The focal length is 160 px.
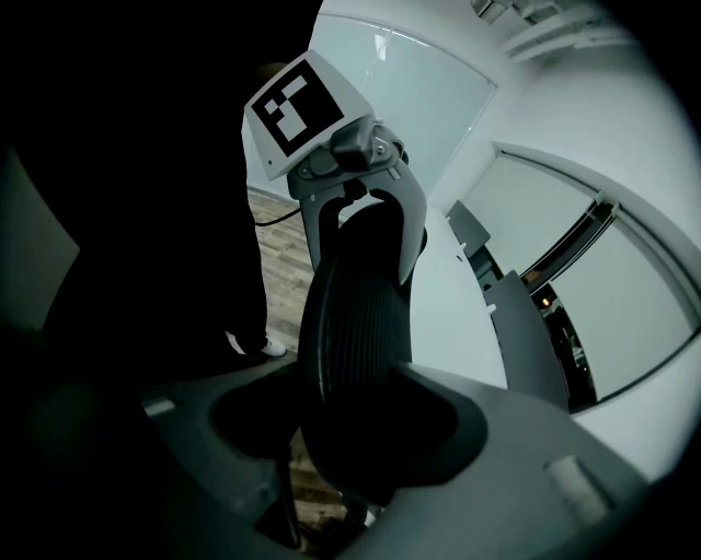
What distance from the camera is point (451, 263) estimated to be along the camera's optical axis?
995 millimetres

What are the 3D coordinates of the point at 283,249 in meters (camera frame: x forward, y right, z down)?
(1.567, -0.694, -0.278)

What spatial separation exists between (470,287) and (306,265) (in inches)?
53.94

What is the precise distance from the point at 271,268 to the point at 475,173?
2440 mm

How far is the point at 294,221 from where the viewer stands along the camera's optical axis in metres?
1.890

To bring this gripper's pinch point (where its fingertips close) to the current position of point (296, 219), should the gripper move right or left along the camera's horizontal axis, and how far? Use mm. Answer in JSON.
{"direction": "left", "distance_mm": 691}

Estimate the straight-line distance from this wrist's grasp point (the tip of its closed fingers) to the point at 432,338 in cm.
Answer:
56.7

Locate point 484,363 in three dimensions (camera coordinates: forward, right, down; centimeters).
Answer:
(55.4, 58.0, 37.8)

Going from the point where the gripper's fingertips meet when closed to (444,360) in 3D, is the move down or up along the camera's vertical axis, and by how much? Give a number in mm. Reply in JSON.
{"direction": "down", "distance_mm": 246}

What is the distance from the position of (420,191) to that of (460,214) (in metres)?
1.732

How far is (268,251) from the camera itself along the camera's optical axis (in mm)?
1493

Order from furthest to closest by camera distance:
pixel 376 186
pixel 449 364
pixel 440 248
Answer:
1. pixel 440 248
2. pixel 449 364
3. pixel 376 186

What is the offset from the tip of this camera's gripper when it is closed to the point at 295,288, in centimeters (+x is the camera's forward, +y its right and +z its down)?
(125.8, -48.2, 3.9)

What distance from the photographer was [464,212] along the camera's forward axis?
4.389ft

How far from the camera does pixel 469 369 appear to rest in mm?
515

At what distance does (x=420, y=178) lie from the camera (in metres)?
1.705

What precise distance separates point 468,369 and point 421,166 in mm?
2003

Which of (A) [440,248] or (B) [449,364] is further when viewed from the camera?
(A) [440,248]

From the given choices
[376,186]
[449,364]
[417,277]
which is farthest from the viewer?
[417,277]

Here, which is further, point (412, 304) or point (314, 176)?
point (412, 304)

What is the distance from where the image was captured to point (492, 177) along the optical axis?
1.263m

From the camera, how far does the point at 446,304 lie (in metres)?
0.705

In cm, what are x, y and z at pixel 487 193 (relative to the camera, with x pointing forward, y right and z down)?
(130.0, 140.5, -87.7)

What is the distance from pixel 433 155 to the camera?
148.7 cm

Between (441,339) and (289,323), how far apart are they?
1.020 metres

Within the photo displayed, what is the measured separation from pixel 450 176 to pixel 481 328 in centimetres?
176.9

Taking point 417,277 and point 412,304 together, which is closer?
point 412,304
